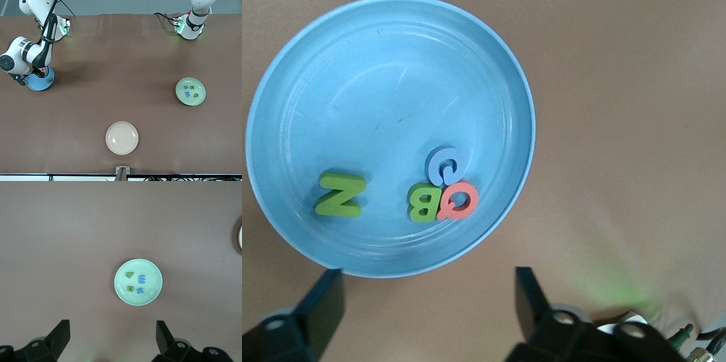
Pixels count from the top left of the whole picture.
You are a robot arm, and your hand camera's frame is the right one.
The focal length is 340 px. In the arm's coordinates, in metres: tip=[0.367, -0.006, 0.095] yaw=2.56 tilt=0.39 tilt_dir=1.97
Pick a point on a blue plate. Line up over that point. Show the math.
Blue plate: at (389, 77)
Going straight down, the gripper lands at: (391, 193)
Gap right in the image: about 0.004 m
Gap up in the image: about 0.087 m
Image right, in the arm's axes = (cos(yaw), sin(yaw)) = (cos(2.56), sin(2.56)) = (-0.836, 0.549)
Image up, in the arm's axes = (-sin(yaw), cos(yaw)) = (-0.549, -0.836)
Move = gap right * image right + gap up * image up = 0.004 * (-0.836, 0.549) + 0.087 * (-0.549, -0.836) = (-0.051, -0.071) m
New position = tip + move = (0.367, -0.006) + (-0.051, -0.071) = (0.316, -0.077) m
Length of the move = sqrt((-0.051)^2 + (-0.071)^2) = 0.087 m
Lined up to begin with (within 0.02 m)? 0.087 >= 0.02, so no
